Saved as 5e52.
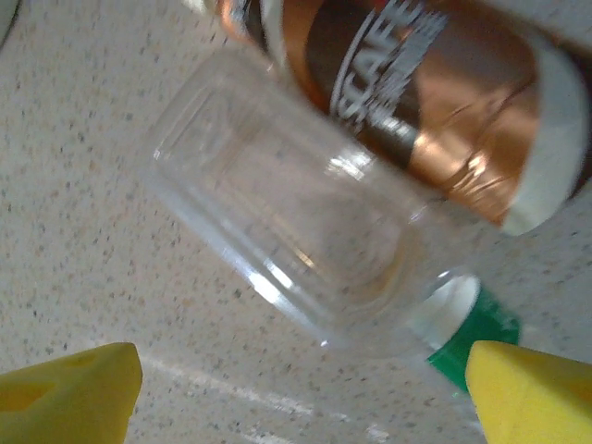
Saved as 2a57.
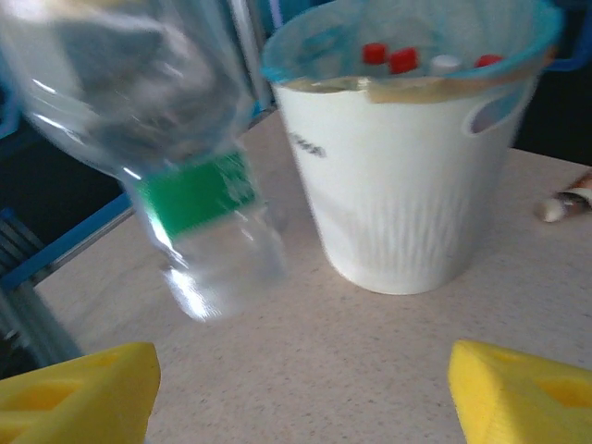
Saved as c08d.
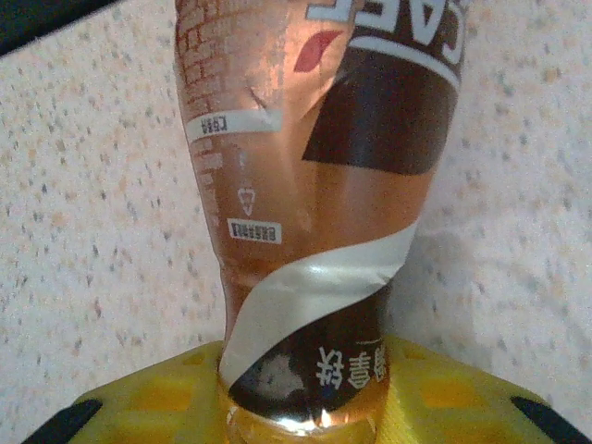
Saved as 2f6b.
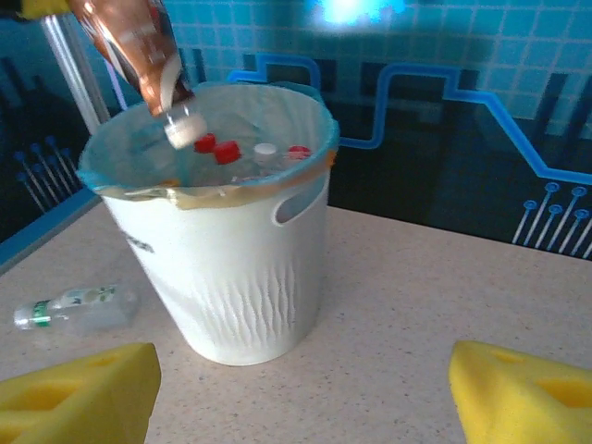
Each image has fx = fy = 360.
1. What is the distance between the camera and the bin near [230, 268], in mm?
349 mm
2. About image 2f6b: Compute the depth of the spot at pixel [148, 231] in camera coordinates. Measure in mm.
322 mm
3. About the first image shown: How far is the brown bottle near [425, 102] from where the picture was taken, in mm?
101 mm
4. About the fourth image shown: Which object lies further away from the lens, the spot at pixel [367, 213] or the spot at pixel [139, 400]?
the spot at pixel [367, 213]
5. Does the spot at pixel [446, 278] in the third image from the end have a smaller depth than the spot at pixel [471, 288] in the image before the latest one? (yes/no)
no
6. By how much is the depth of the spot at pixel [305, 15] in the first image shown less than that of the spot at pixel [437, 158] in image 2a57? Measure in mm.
186 mm
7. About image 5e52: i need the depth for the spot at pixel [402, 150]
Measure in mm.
111 mm
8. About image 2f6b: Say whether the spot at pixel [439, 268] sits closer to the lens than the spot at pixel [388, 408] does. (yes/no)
no
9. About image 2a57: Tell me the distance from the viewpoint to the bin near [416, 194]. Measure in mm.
333 mm
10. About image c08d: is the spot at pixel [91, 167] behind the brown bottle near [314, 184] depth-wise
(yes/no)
yes
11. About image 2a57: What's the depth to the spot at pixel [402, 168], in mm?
307 mm
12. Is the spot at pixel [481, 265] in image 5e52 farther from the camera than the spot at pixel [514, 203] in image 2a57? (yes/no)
no
